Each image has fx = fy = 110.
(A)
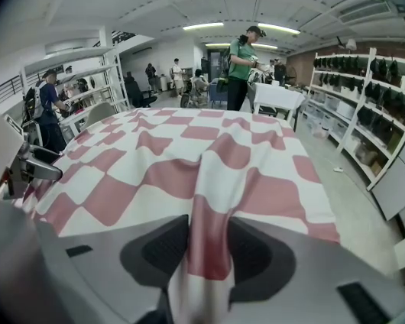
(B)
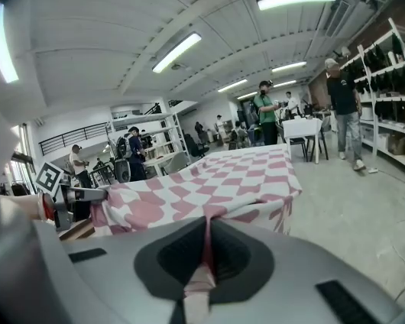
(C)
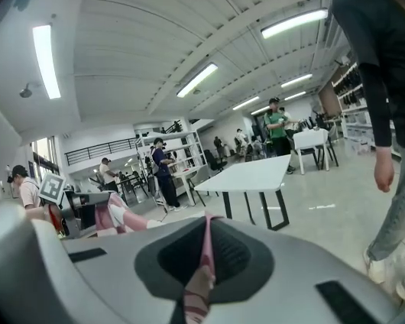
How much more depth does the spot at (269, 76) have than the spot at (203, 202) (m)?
0.87m
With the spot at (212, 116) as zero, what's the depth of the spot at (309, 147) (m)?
-3.51m
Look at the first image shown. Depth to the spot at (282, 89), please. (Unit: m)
1.12m
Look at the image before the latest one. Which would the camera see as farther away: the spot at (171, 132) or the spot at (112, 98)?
the spot at (171, 132)
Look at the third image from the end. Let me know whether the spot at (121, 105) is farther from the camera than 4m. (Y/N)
N
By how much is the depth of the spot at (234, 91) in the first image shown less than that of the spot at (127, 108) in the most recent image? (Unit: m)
1.31m
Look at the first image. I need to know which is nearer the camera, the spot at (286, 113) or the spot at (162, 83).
the spot at (286, 113)
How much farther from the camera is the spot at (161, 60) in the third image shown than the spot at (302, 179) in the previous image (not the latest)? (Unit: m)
0.32m
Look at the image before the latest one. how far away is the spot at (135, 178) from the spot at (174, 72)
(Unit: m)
3.03m
